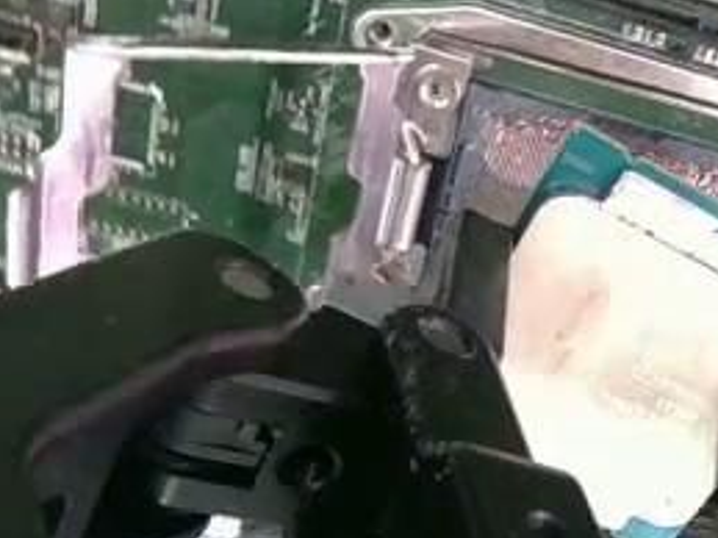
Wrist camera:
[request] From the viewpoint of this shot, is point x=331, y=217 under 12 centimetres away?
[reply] nope
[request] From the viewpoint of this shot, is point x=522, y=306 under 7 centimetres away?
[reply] nope
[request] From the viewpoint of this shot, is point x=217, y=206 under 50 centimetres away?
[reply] yep
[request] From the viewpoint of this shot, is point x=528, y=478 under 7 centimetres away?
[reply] nope
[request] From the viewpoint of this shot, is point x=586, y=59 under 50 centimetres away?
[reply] yep
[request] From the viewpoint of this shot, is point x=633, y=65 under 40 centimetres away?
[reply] yep
